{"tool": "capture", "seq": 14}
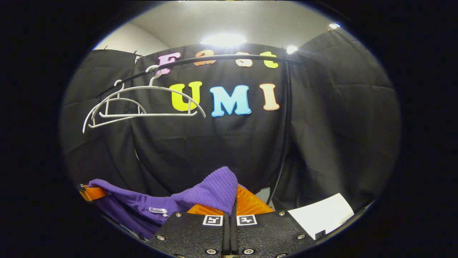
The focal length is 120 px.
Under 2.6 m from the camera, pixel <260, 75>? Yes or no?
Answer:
Yes.
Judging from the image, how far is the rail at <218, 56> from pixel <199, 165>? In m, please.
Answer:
1.017
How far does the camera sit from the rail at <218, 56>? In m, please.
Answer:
0.254
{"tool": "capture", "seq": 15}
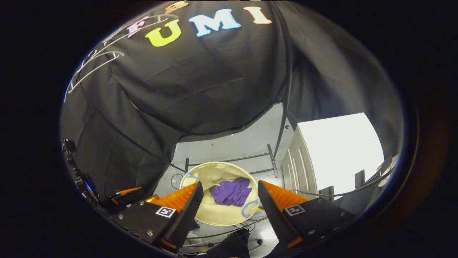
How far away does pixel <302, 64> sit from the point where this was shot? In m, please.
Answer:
0.683
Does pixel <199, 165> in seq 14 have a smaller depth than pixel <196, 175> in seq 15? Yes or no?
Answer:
No.
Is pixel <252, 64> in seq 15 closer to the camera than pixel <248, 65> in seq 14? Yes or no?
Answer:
Yes.
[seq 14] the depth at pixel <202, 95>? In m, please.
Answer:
1.070
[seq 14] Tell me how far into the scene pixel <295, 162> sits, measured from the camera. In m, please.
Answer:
1.024
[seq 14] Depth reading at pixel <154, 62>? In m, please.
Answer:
0.951
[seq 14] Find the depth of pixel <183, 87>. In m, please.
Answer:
1.047
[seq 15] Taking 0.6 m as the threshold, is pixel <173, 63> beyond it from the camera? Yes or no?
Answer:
Yes.
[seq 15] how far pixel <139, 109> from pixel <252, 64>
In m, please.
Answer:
1.233
